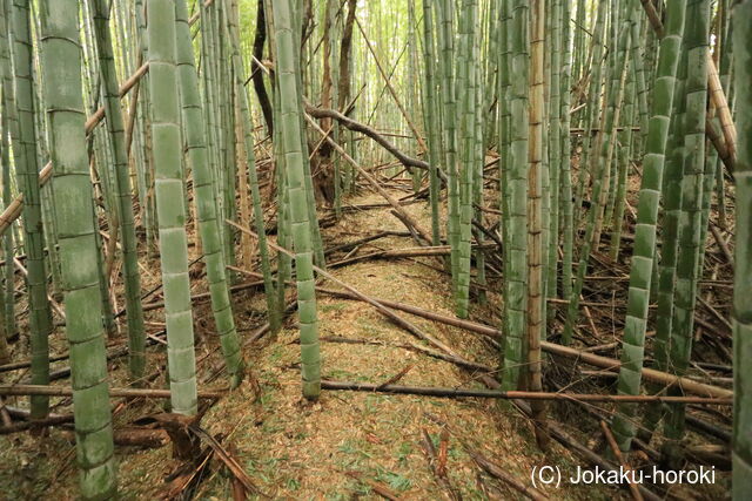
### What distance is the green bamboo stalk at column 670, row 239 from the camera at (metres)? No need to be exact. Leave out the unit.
2.0

